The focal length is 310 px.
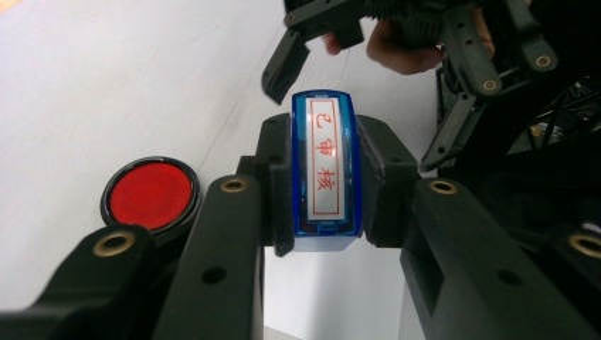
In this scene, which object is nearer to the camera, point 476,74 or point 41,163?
point 476,74

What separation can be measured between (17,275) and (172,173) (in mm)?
112

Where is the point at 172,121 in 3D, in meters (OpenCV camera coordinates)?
(-0.118, -0.045, 0.281)

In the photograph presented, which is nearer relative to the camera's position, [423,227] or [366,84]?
[423,227]

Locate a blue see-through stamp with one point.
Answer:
[325,170]

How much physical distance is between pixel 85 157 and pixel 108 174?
0.028m

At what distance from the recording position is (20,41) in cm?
32.2

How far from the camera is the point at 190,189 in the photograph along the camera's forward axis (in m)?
0.230

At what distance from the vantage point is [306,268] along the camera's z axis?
0.711 ft

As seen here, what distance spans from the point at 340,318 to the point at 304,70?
0.253 meters

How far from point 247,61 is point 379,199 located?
0.298m

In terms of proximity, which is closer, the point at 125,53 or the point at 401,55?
the point at 401,55

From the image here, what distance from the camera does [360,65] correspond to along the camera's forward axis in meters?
0.357

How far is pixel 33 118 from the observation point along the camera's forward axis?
0.268m

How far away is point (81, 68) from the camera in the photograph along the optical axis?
0.309 meters

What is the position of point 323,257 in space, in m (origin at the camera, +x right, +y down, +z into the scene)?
(0.017, 0.063, 0.223)

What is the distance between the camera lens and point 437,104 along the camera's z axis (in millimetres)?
332

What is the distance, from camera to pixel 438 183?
81mm
